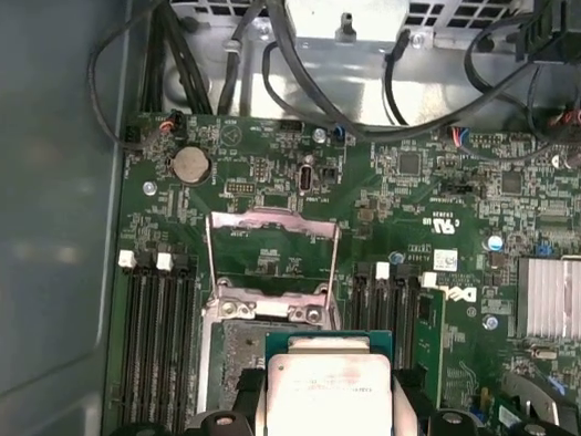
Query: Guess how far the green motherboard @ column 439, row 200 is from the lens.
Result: 24.3 centimetres
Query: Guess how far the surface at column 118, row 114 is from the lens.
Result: 24.7 centimetres
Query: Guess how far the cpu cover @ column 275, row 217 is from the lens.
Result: 24.5 centimetres
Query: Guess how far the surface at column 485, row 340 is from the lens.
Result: 23.7 centimetres
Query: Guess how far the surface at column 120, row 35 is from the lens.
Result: 24.0 centimetres
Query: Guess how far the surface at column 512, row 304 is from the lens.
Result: 23.8 centimetres
